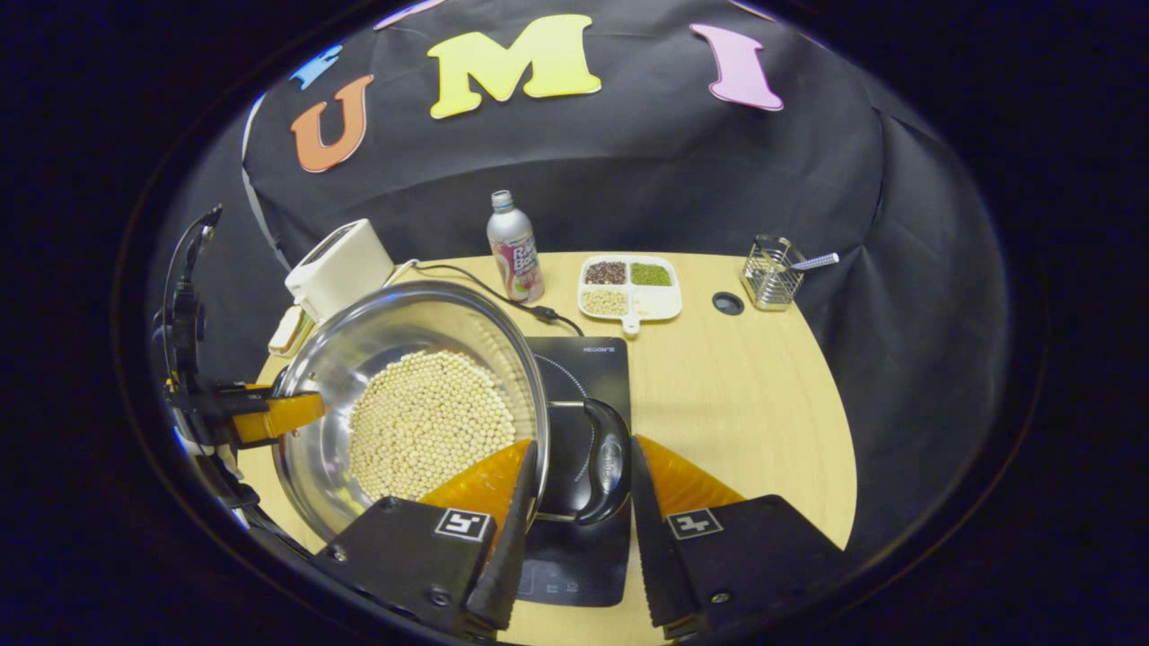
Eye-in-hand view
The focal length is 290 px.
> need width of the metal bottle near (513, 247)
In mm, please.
roughly 63 mm
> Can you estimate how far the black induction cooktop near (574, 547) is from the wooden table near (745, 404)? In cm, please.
roughly 26.1 cm
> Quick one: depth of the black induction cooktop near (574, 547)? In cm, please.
roughly 16.9 cm
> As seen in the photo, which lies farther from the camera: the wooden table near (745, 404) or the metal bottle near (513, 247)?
the metal bottle
